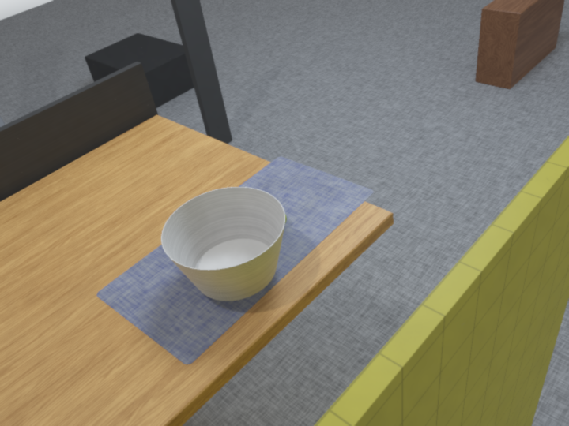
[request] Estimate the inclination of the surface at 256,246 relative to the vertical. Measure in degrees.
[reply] 90
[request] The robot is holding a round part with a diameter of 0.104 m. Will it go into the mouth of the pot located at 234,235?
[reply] yes
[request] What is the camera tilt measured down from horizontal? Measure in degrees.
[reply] 39
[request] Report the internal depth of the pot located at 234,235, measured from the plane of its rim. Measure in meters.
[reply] 0.094
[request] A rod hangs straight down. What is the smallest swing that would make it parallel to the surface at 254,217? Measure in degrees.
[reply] 16
